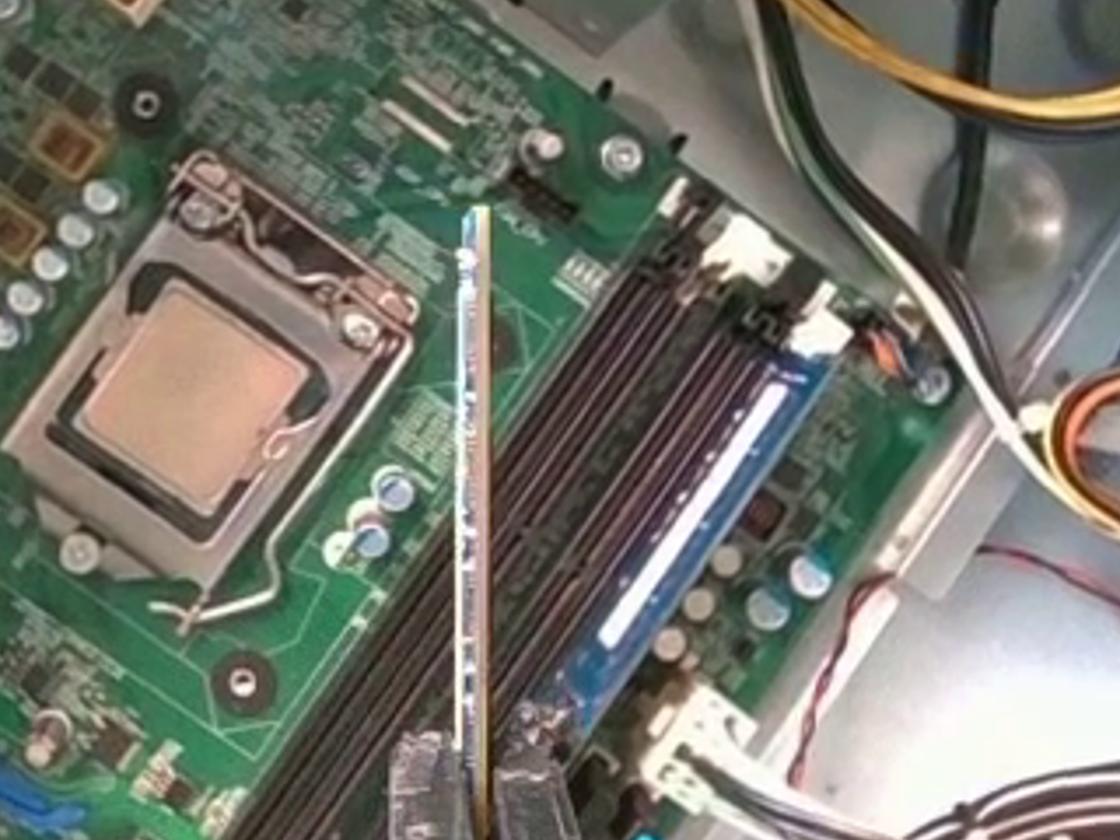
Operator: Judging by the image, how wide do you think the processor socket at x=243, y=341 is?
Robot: 0.049 metres
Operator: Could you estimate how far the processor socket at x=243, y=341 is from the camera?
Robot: 0.247 metres
